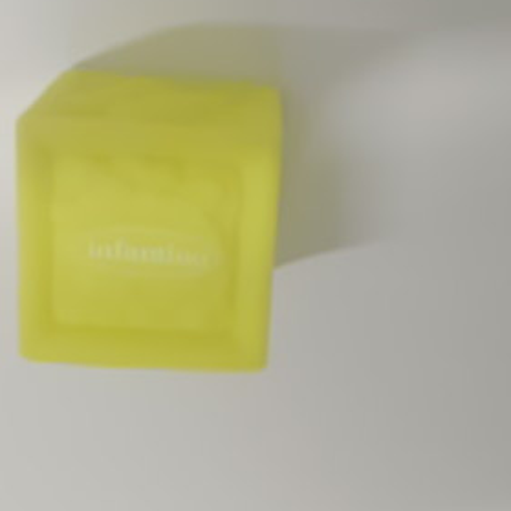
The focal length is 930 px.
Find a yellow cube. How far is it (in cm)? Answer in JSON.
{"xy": [149, 176], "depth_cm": 19.2}
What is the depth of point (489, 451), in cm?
26.9
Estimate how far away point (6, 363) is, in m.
0.263
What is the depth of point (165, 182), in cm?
19.2
